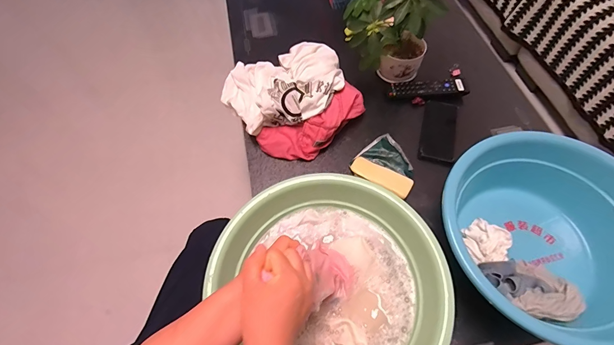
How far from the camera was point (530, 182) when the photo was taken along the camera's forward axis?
0.630 metres

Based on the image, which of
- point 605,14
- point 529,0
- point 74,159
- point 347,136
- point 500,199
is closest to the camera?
point 500,199

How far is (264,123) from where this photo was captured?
2.313 ft

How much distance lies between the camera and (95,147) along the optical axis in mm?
1622

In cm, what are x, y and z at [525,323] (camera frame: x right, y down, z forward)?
(30.4, 21.0, 44.3)

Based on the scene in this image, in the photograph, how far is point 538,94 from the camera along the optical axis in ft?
4.250

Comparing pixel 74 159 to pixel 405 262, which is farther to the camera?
pixel 74 159

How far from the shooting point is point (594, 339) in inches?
16.68

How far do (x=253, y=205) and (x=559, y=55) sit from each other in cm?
127.2

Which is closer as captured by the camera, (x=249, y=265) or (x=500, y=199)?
(x=249, y=265)

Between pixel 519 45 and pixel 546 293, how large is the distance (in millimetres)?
1186

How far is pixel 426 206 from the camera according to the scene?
0.646 m

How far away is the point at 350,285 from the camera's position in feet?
1.702

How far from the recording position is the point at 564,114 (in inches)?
45.99

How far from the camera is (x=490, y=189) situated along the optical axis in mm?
650

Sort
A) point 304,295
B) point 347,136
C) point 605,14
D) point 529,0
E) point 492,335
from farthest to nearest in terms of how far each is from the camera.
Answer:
point 529,0, point 605,14, point 347,136, point 492,335, point 304,295

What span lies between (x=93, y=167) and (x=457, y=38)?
66.31 inches

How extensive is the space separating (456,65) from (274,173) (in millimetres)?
548

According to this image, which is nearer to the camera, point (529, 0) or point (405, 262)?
point (405, 262)

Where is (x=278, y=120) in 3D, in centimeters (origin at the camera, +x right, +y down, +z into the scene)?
(-6.1, -11.5, 70.6)

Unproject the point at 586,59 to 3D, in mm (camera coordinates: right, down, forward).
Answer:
(936, -380, 1065)

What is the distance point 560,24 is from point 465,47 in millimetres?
602

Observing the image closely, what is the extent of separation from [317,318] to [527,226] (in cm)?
44.6
